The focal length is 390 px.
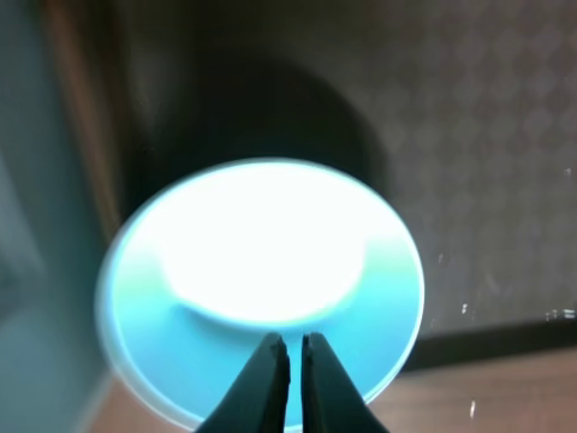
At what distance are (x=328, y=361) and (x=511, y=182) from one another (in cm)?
15.9

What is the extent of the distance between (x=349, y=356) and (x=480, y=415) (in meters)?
0.129

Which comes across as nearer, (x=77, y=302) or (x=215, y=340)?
(x=77, y=302)

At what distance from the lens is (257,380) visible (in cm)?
7.0

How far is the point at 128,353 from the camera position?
147mm

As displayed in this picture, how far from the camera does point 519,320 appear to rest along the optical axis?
21.8cm

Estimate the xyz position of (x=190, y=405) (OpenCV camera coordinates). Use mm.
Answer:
(-41, 79, 161)

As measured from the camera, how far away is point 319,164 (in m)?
0.179

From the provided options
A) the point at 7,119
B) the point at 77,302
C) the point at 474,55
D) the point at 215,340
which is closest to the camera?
the point at 7,119

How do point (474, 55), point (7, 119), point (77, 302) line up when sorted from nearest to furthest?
point (7, 119)
point (77, 302)
point (474, 55)

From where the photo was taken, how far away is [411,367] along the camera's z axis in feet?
0.697

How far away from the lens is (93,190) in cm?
16.8

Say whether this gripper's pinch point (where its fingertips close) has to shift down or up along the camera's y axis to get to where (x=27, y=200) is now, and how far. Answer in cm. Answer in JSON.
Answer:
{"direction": "up", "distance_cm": 3.9}

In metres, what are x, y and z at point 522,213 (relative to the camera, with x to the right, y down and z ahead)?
(0.118, -0.002, 0.197)

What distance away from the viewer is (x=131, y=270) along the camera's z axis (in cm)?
15.1

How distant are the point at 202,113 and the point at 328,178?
60 millimetres

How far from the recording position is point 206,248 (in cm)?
18.0

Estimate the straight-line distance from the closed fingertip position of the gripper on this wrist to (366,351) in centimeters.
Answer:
8.8

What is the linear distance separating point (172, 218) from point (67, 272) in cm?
4.5

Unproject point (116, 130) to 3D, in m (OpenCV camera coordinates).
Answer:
(-0.072, -0.036, 0.163)

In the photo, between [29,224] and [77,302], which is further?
[77,302]

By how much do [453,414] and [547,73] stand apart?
19.8cm

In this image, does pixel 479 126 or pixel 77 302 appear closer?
pixel 77 302

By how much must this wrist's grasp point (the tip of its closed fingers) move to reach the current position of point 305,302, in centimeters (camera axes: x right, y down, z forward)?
(1.0, 0.9, 9.9)

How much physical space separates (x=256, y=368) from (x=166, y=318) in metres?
0.113

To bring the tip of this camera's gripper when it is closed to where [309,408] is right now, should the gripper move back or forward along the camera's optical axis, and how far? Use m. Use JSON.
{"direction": "back", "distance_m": 0.028}

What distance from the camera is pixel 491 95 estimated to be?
0.176m
